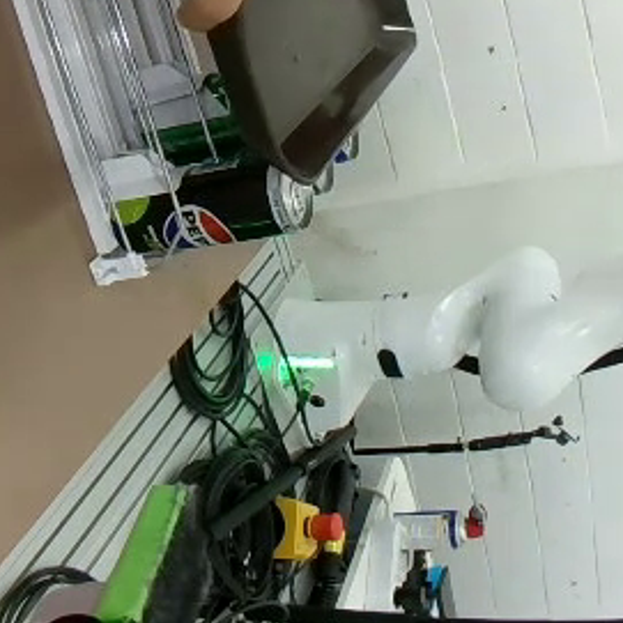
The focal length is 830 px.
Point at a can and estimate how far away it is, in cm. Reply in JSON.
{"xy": [240, 203], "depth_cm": 53.0}
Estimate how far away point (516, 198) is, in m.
2.055
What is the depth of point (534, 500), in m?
2.396
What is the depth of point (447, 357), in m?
1.068
